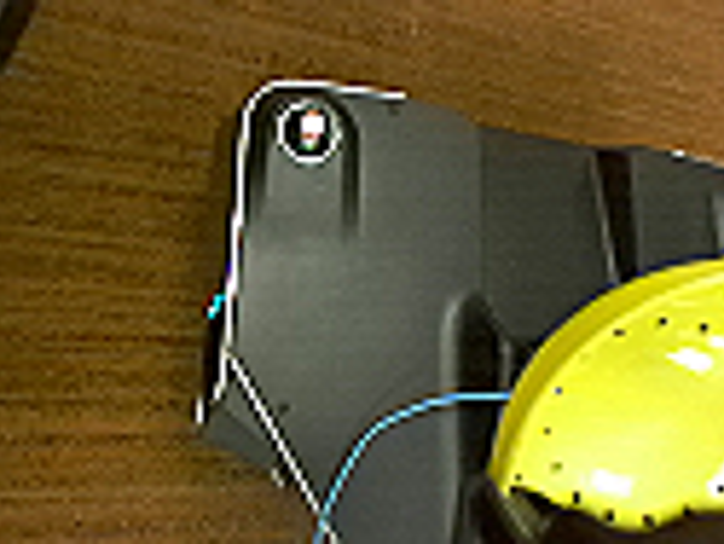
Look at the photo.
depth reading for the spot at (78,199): 678 millimetres
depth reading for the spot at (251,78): 729 millimetres
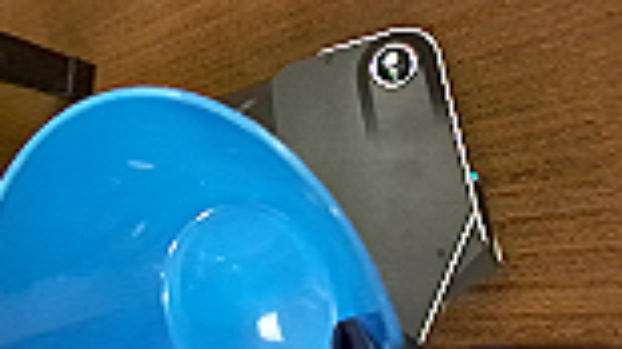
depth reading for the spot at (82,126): 142 millimetres
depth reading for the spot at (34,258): 160 millimetres
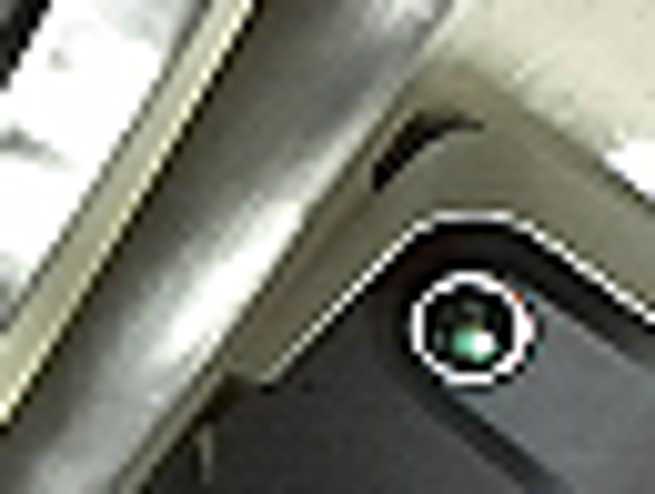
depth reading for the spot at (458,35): 700 millimetres
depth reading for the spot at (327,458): 496 millimetres
